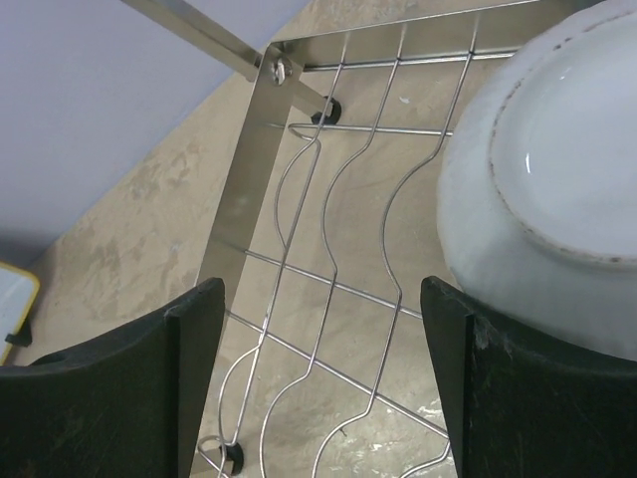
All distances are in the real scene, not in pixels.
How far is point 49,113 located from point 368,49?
1.178 ft

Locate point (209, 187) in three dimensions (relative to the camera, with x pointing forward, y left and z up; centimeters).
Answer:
(36.6, 10.8, 5.3)

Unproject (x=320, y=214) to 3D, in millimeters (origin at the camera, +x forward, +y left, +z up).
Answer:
(273, 3, 21)

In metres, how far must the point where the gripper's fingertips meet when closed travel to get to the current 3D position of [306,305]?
0.123

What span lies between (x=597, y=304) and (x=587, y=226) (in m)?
0.016

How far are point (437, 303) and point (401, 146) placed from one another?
0.140 m

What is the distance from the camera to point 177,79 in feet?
1.251

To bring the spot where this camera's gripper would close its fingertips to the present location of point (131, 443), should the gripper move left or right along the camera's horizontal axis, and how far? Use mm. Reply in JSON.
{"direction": "left", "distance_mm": 38}

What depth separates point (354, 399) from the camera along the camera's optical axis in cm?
23.2

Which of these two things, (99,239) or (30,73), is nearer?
(30,73)

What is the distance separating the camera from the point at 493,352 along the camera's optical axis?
0.285ft

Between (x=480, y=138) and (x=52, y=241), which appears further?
(x=52, y=241)

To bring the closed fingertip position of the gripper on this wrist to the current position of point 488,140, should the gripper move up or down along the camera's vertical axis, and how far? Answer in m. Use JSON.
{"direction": "up", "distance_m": 0.042}

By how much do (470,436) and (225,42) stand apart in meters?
0.211

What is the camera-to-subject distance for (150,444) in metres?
0.087

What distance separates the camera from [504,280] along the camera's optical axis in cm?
9.7

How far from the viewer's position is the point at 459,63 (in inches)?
9.03

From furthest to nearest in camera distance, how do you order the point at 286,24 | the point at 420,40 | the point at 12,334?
the point at 12,334, the point at 286,24, the point at 420,40

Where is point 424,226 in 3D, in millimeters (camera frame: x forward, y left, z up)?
(225, -57, 10)

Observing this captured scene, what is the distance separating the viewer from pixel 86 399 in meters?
0.064

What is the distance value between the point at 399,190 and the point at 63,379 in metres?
0.207

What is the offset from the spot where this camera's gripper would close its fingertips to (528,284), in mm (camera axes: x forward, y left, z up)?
(-58, -49, 6)

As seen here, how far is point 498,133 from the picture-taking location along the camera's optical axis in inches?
3.77

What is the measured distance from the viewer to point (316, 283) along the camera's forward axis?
0.876 feet

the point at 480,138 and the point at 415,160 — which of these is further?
the point at 415,160

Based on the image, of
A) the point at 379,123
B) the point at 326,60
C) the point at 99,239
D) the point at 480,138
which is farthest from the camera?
the point at 99,239

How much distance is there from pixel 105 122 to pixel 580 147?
455 mm
